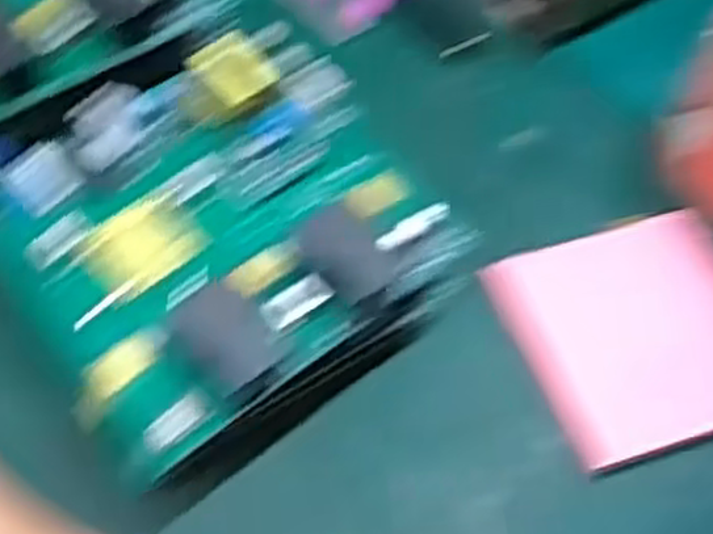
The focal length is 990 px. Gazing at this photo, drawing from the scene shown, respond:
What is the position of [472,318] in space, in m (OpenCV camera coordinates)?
(0.042, 0.019, 0.389)

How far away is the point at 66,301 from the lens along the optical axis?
1.016ft

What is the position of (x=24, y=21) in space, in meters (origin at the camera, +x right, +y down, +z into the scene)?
(-0.126, -0.093, 0.356)

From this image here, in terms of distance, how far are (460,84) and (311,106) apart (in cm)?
11.7

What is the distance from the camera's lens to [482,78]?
45.4 cm

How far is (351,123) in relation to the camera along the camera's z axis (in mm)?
357

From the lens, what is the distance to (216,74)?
33.8 centimetres

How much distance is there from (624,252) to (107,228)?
201 mm

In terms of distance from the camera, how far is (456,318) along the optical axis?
38.8 centimetres

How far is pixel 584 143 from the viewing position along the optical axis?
1.491ft

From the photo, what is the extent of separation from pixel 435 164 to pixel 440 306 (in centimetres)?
7.4

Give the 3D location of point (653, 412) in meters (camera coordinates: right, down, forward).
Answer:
(0.101, 0.051, 0.369)

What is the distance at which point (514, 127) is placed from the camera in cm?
44.6

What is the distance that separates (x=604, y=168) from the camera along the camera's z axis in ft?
1.496

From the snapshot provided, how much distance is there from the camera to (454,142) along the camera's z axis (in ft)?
1.438

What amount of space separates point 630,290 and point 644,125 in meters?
0.108
